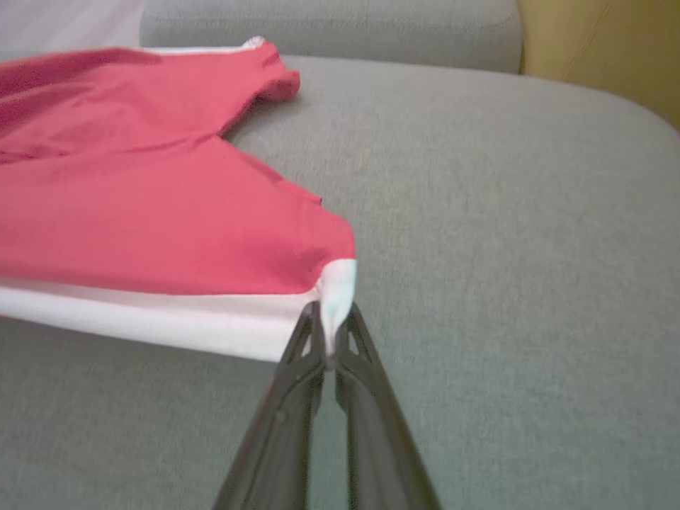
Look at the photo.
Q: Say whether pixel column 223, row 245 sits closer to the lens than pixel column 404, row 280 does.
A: yes
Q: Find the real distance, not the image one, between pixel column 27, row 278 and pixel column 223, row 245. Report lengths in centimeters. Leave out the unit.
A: 10.2
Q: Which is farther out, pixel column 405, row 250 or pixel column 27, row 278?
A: pixel column 405, row 250
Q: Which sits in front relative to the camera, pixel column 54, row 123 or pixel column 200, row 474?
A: pixel column 200, row 474
